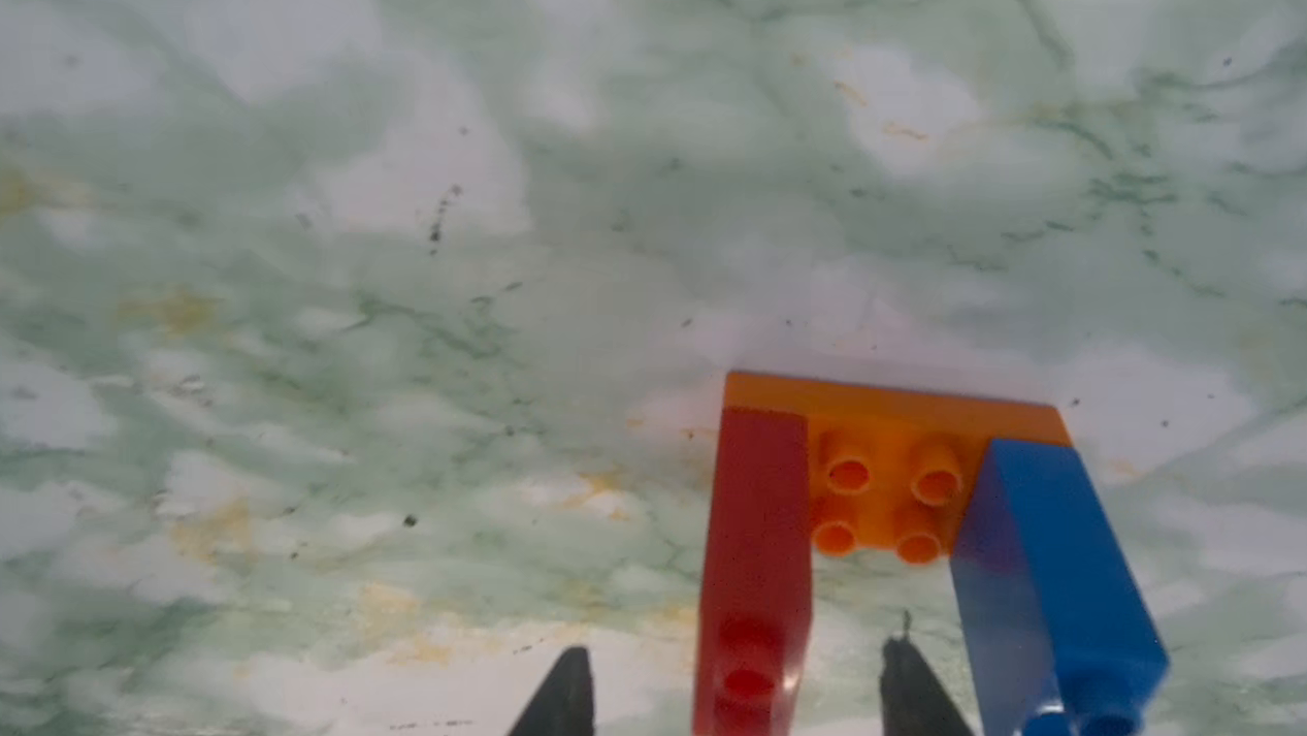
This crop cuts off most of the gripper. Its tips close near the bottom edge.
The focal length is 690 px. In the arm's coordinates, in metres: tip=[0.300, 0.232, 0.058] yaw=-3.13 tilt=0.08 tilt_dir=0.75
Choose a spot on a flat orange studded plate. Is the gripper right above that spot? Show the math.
Flat orange studded plate: pixel (887, 407)
Going straight down, the gripper lands at: (754, 686)
Offset right in the picture ≈ 0.023 m
Offset up in the picture ≈ 0.013 m
Picture right, in the arm's axes = (cos(yaw), sin(yaw)) = (cos(-3.13), sin(-3.13)) = (-1.000, -0.012)
Picture up, in the arm's axes = (-sin(yaw), cos(yaw)) = (0.012, -1.000)
Move = offset right × picture right + offset up × picture up = 0.023 × (-1.000, -0.012) + 0.013 × (0.012, -1.000) = (-0.023, -0.013) m
New position = tip + move = (0.300, 0.232) + (-0.023, -0.013) = (0.277, 0.219) m
Length of the move = √((-0.023)² + (-0.013)²) = 0.026 m
Lined up (within 0.02 m)? 0.026 ≥ 0.02, so no
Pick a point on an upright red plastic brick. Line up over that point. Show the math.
Upright red plastic brick: pixel (753, 546)
Going straight down, the gripper lands at: (754, 686)
Offset right in the picture ≈ 0.000 m
Offset up in the picture ≈ 0.010 m
Picture right, in the arm's axes = (cos(yaw), sin(yaw)) = (cos(-3.13), sin(-3.13)) = (-1.000, -0.012)
Picture up, in the arm's axes = (-sin(yaw), cos(yaw)) = (0.012, -1.000)
Move = offset right × picture right + offset up × picture up = 0.000 × (-1.000, -0.012) + 0.010 × (0.012, -1.000) = (0.000, -0.010) m
New position = tip + move = (0.300, 0.232) + (0.000, -0.010) = (0.300, 0.222) m
Length of the move = √(0.000² + (-0.010)²) = 0.010 m
Lined up before moving (within 0.02 m)? 0.010 < 0.02, so yes
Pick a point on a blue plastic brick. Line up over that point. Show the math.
Blue plastic brick: pixel (1052, 577)
Going straight down, the gripper lands at: (754, 686)
Offset right in the picture ≈ 0.043 m
Offset up in the picture ≈ 0.009 m
Picture right, in the arm's axes = (cos(yaw), sin(yaw)) = (cos(-3.13), sin(-3.13)) = (-1.000, -0.012)
Picture up, in the arm's axes = (-sin(yaw), cos(yaw)) = (0.012, -1.000)
Move = offset right × picture right + offset up × picture up = 0.043 × (-1.000, -0.012) + 0.009 × (0.012, -1.000) = (-0.043, -0.010) m
New position = tip + move = (0.300, 0.232) + (-0.043, -0.010) = (0.257, 0.222) m
Length of the move = √((-0.043)² + (-0.010)²) = 0.044 m
Lined up before moving (within 0.02 m)? 0.044 ≥ 0.02, so no
